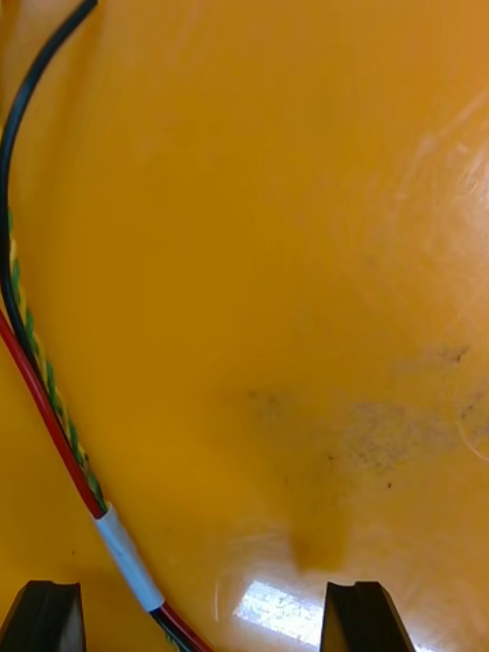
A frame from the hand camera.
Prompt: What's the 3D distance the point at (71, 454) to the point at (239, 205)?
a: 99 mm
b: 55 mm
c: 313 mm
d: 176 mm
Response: b

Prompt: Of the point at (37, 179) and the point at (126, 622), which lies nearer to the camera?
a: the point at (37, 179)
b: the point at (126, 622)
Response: a

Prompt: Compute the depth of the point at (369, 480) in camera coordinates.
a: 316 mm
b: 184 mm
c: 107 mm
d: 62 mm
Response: c

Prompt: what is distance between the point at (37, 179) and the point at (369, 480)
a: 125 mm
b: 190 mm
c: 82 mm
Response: c

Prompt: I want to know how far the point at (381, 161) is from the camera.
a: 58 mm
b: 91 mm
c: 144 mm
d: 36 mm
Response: b

